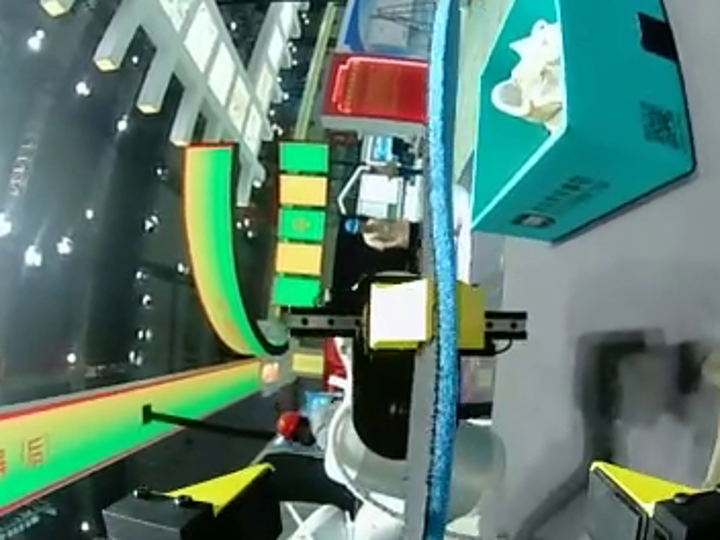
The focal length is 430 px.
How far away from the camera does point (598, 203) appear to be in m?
0.446

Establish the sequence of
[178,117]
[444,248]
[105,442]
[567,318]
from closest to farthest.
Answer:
[444,248], [567,318], [105,442], [178,117]

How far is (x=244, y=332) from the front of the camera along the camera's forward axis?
7.793m

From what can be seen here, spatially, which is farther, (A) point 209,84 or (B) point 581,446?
(A) point 209,84

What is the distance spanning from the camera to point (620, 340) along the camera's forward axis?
417 mm

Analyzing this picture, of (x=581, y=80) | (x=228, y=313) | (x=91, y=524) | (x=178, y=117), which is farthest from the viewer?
(x=228, y=313)

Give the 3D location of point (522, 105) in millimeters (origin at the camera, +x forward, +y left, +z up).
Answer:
(589, -234, 255)

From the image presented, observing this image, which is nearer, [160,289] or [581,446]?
[581,446]

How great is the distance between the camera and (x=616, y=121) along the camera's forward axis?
1.010 feet

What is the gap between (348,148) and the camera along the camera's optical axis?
7.902m

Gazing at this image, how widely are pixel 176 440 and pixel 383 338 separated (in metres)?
8.089

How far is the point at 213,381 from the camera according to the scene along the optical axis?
26.194 ft

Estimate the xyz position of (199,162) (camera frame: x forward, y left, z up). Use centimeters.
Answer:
(700.9, 280.4, 187.6)

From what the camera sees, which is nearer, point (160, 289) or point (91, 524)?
point (91, 524)

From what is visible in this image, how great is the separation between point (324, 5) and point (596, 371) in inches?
358.80

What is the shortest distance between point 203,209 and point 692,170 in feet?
24.917

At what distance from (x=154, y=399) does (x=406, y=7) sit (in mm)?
8076

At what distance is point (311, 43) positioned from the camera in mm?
7921

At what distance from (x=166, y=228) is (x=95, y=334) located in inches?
84.66

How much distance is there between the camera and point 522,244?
817 millimetres

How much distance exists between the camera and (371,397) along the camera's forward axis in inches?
9.87

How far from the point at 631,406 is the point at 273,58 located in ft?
29.216

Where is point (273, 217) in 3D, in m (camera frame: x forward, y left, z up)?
(7.967, 1.630, 0.983)
